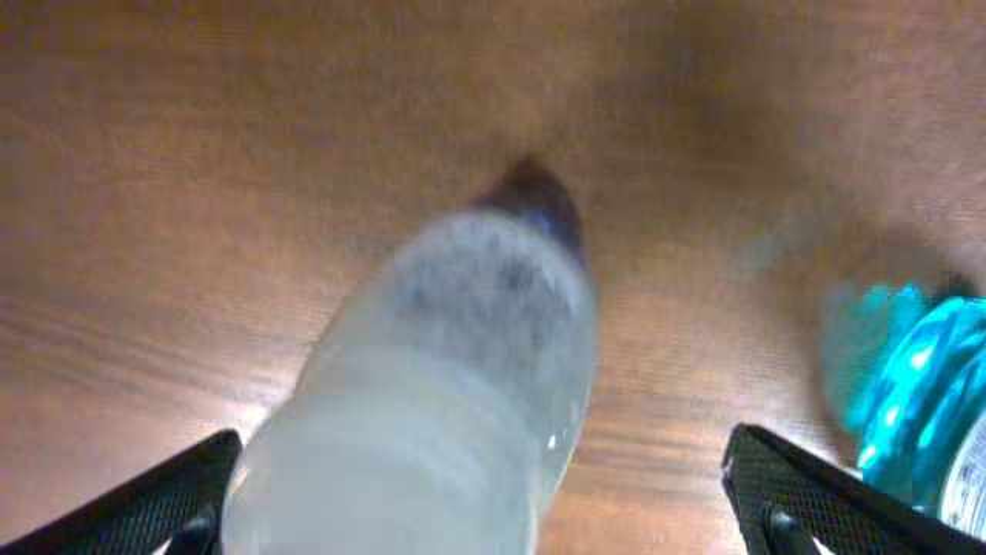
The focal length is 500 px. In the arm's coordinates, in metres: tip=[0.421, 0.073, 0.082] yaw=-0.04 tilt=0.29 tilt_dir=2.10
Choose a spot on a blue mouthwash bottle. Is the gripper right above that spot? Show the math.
Blue mouthwash bottle: pixel (902, 338)
Where the gripper would land: (532, 318)
Offset right in the image ≈ 0.124 m
Offset up in the image ≈ 0.000 m
Image right, in the arm's axes = (cos(yaw), sin(yaw)) = (cos(-0.04), sin(-0.04)) = (0.999, -0.040)
Image up, in the arm's axes = (-sin(yaw), cos(yaw)) = (0.040, 0.999)
Move = offset right * image right + offset up * image up = 0.124 * (0.999, -0.040) + 0.000 * (0.040, 0.999) = (0.124, -0.005) m
New position = tip + move = (0.421, 0.073) + (0.124, -0.005) = (0.545, 0.068) m
Distance to move = sqrt(0.124^2 + (-0.005)^2) = 0.124 m
Lined up (within 0.02 m)? 0.124 >= 0.02, so no
